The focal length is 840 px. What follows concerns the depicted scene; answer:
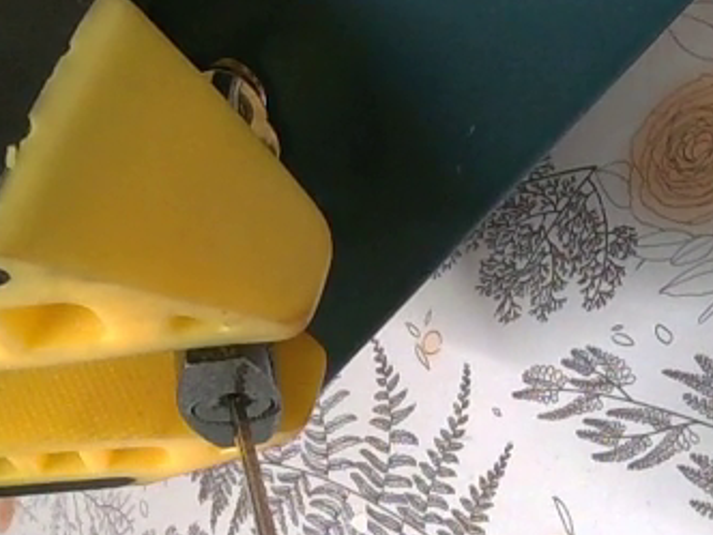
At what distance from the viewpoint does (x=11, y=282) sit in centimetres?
7.7

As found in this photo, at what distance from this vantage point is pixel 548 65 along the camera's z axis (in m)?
0.10

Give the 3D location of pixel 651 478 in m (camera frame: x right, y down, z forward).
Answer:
(0.066, 0.047, 0.191)

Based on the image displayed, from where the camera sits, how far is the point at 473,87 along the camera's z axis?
4.17 inches

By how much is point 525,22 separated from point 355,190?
0.03m

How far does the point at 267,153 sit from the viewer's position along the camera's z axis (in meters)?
0.10

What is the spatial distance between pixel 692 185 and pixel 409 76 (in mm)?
124

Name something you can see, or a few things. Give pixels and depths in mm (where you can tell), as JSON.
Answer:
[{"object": "padlock", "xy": [230, 389], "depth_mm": 103}, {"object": "key", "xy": [263, 501]}]

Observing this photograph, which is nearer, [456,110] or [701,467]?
[456,110]

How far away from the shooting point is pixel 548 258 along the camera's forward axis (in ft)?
0.76

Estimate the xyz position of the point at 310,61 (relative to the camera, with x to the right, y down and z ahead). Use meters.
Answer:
(-0.006, -0.027, 0.112)

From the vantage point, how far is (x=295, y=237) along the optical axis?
96mm

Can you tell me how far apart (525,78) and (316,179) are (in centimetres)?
3.3

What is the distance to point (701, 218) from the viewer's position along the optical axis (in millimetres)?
203

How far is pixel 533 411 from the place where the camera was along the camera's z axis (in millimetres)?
219

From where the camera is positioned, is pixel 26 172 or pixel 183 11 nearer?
pixel 26 172

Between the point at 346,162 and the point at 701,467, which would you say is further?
the point at 701,467

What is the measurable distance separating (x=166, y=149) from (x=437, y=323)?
0.573ft
